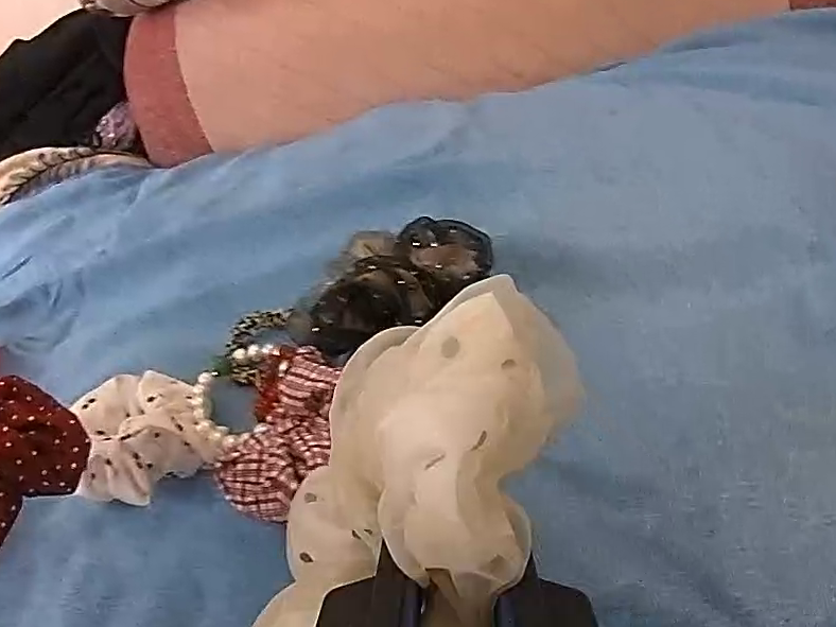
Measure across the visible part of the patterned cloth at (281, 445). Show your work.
True size ≈ 7.1 cm
Edge pixels: (241, 510), (332, 367)
Size in pixels = √((332 − 241)² + (510 − 367)²) = 169 px
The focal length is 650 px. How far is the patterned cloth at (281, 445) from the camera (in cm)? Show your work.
Depth = focal length × true size ÷ size in pixels = 650 × 7.1 ÷ 169 = 27.3 cm
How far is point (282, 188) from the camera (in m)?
0.495
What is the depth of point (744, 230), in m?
0.328
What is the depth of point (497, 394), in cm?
10.8
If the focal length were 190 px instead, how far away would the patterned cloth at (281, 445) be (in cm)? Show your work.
Depth = focal length × true size ÷ size in pixels = 190 × 7.1 ÷ 169 = 8.0 cm
